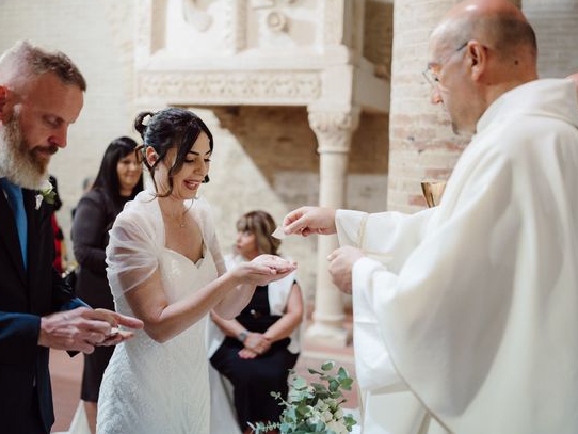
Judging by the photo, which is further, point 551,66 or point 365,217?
point 551,66

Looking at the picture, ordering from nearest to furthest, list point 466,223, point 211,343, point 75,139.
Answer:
point 466,223, point 211,343, point 75,139

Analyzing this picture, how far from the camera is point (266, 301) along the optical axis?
14.8ft

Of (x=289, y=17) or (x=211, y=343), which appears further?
(x=289, y=17)

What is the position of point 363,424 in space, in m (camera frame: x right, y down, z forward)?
(0.22, 0.61, 2.03)

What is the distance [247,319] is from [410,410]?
262cm

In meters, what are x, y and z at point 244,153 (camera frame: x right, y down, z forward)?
(-0.61, -0.88, 9.50)

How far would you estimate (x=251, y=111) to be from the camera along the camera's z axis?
940 cm

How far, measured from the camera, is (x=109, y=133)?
10807 millimetres

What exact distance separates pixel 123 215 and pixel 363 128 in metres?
6.86

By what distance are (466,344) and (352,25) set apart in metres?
6.13

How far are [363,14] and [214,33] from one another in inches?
65.2

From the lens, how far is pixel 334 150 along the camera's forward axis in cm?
743

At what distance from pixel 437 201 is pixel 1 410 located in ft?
6.13

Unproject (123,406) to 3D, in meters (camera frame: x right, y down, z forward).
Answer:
(-0.58, 0.66, 2.41)

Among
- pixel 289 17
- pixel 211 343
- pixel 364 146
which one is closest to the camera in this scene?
pixel 211 343

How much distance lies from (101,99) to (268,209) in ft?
11.2

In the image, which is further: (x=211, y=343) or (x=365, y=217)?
(x=211, y=343)

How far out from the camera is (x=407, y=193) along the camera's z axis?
529 cm

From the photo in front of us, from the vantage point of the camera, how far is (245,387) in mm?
4260

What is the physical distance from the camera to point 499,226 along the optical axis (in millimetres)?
1669

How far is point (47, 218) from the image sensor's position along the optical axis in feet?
7.13

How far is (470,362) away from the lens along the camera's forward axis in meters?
1.69
